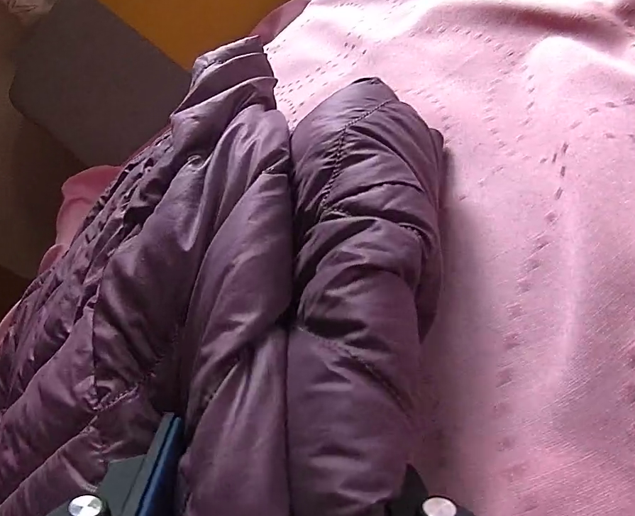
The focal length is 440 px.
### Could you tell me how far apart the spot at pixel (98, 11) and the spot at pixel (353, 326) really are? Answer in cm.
110.1

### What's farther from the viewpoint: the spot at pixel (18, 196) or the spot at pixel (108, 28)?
spot at pixel (18, 196)

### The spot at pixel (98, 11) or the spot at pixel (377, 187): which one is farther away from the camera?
spot at pixel (98, 11)

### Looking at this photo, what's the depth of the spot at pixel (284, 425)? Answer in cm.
9.1

